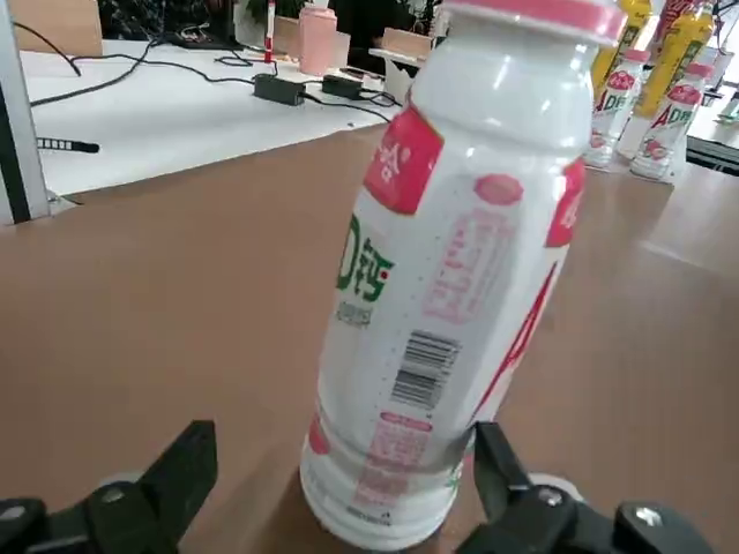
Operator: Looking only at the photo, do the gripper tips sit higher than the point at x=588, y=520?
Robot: yes
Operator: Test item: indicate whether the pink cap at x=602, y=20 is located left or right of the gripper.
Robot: right
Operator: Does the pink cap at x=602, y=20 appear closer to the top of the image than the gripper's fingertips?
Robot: yes
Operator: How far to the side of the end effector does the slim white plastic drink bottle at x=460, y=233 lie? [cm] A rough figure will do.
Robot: 3 centimetres to the right
